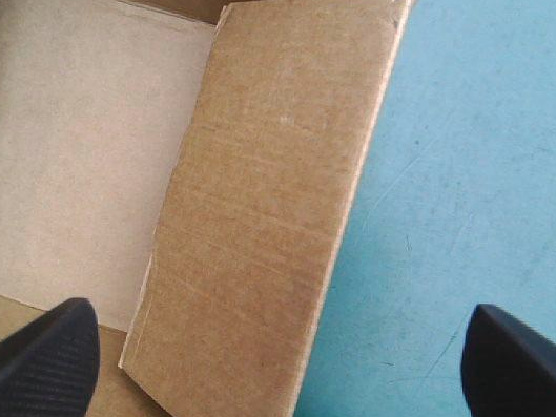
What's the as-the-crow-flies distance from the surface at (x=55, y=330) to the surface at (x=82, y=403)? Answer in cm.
Straight line: 2.4 cm.
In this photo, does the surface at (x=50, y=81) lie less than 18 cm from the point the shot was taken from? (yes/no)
no
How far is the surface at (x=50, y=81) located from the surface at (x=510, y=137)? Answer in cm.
Just about 25.4 cm.
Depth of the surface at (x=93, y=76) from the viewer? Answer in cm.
The surface at (x=93, y=76) sits about 29.3 cm away.
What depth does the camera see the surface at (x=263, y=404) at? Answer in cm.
It's about 16.6 cm away.
